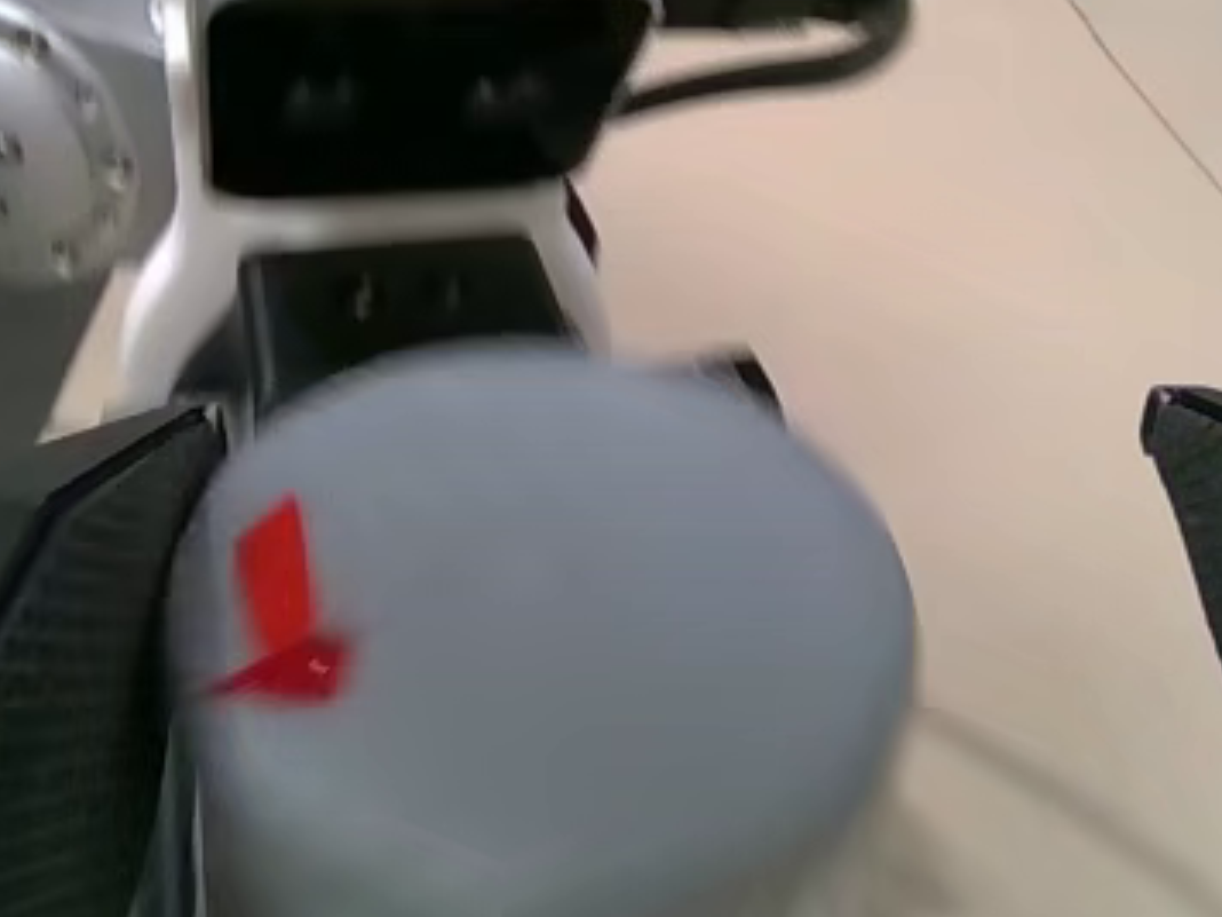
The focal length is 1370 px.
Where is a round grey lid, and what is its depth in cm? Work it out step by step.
Pixel: (616, 623)
Edge pixels: (173, 642), (911, 642)
Apparent span = 911 - 173 = 738 px
Real span ≈ 4.5 cm
Distance = focal length · real span / apparent span = 1370 · 4.5 / 738 = 8.4 cm
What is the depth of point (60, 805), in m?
0.069
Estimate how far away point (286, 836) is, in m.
0.071
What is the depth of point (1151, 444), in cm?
10.0
